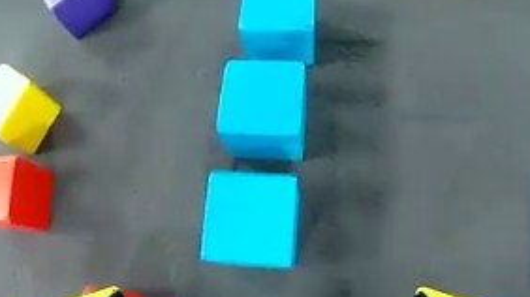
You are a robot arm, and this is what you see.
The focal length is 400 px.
Give me the width of the blue cube located at (252, 207), please.

3.1 centimetres

What's the distance from my viewpoint to the blue cube located at (252, 207)?

12.8 centimetres

